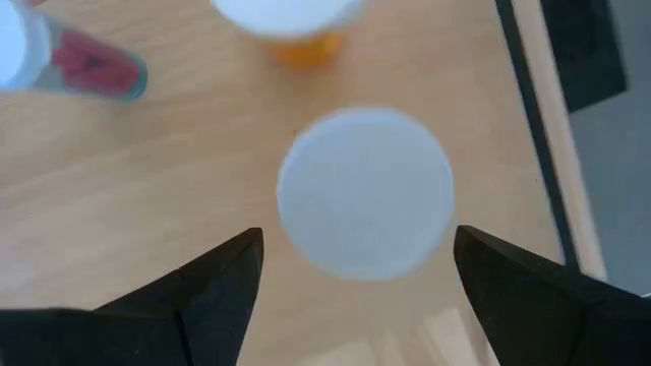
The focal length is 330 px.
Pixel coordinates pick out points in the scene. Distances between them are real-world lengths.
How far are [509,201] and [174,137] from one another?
0.517 feet

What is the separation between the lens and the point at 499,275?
8.1 cm

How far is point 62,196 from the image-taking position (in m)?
0.147

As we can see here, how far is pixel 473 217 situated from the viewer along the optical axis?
156 mm

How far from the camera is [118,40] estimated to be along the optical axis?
13.9cm

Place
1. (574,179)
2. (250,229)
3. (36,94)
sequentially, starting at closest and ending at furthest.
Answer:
(250,229) → (36,94) → (574,179)

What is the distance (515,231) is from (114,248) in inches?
7.50

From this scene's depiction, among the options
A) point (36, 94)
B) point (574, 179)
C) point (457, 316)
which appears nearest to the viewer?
point (36, 94)

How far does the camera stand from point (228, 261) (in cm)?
7.8

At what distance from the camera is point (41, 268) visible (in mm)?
152

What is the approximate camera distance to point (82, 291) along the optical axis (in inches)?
6.05

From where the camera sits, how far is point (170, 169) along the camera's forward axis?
147mm

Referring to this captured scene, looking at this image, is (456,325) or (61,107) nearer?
(61,107)

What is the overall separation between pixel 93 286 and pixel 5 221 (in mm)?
48

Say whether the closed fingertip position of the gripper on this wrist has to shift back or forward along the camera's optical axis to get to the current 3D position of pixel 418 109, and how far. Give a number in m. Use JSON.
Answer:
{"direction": "forward", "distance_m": 0.039}

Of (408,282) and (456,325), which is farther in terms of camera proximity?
(456,325)

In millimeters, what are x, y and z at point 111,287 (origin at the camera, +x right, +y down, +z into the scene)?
(-103, 49, 154)

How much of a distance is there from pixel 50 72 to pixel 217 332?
0.094 meters

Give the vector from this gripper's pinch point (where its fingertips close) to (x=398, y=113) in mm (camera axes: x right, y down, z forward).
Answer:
(21, -51, 39)

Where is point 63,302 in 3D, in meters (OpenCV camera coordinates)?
(-0.126, 0.056, 0.154)

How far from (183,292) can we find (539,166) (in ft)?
0.541

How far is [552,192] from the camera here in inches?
6.47

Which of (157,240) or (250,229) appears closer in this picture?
(250,229)

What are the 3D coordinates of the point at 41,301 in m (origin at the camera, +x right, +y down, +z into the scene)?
(-0.136, 0.055, 0.154)

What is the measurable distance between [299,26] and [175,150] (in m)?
0.092

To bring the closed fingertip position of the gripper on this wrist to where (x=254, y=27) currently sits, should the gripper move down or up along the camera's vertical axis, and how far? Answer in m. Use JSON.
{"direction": "up", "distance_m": 0.057}

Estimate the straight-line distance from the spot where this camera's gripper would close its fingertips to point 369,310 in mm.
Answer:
67
